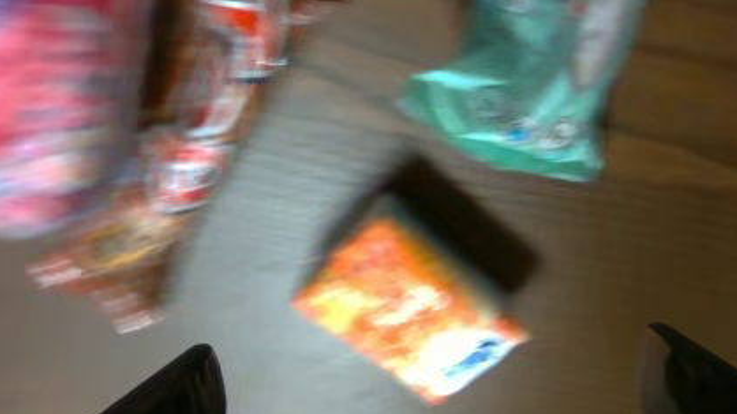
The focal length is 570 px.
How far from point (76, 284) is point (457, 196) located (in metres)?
0.154

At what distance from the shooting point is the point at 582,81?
15.0 cm

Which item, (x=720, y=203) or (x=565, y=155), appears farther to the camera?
(x=720, y=203)

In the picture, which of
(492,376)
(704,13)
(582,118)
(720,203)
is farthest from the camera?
(492,376)

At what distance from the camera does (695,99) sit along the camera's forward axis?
7.47 inches

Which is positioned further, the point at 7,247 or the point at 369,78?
the point at 7,247

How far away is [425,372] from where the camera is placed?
21.7 cm

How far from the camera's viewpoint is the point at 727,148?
0.195 m

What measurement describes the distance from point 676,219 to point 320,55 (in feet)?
0.482

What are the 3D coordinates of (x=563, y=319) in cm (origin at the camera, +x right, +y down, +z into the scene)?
(8.1, 4.7, 23.5)

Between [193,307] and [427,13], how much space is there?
161 mm

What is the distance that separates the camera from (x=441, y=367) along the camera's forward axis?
0.213 metres

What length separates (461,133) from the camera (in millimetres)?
161

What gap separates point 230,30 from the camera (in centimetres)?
17.2

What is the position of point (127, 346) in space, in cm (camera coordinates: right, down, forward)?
(-10.9, 6.3, 27.3)

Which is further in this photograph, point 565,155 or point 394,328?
point 394,328

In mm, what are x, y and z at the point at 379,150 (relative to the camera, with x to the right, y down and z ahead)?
(5, -21, 215)

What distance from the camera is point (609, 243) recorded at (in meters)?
0.218

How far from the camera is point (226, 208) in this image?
9.25 inches

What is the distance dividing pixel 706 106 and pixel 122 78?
19.4cm

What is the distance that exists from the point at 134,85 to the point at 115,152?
0.023 m

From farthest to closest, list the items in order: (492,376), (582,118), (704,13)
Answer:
(492,376) > (704,13) > (582,118)

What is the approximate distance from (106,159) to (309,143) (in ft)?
0.225
